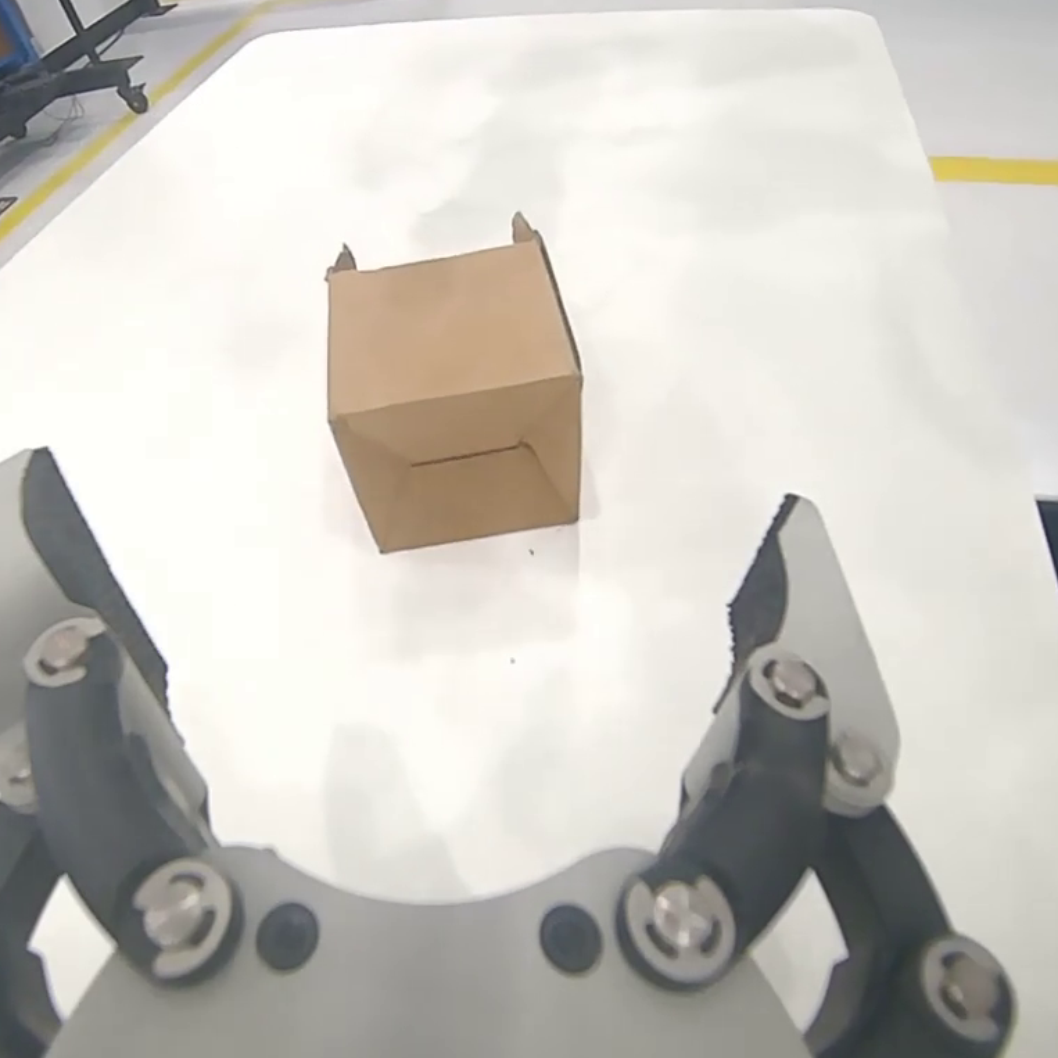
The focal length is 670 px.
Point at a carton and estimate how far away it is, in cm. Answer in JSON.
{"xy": [451, 394], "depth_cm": 20.4}
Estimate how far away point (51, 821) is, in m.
0.064
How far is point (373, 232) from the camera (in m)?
0.419
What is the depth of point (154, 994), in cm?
5.4
